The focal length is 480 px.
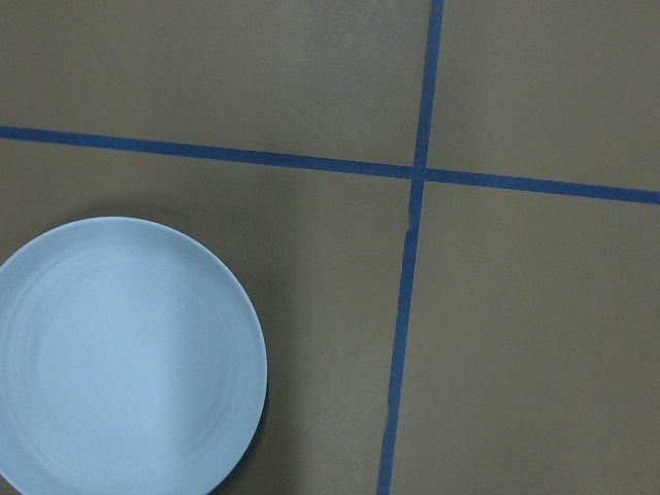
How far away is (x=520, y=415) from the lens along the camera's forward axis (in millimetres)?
374

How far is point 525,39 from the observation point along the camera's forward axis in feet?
1.22

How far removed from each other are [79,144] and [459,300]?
32.4 cm

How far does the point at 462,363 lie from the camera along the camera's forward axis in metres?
0.37

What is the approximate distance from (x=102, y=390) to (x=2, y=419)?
0.242 ft

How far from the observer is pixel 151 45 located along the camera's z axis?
0.38m

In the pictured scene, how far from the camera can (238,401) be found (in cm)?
36.6

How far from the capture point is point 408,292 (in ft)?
1.23

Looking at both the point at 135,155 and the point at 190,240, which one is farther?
the point at 135,155

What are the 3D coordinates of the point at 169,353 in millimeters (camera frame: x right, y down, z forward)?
(-127, 84, 374)

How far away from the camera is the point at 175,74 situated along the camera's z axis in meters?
0.38

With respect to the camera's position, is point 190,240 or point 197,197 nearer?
point 190,240

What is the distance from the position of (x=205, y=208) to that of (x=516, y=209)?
0.801ft

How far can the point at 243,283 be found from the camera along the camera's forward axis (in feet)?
1.24

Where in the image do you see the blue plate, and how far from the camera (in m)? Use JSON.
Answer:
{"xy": [123, 356], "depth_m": 0.374}

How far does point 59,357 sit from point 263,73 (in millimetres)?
274

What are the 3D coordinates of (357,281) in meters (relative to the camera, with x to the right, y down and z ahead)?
(0.020, 0.028, 0.375)

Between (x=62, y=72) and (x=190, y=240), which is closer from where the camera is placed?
(x=190, y=240)
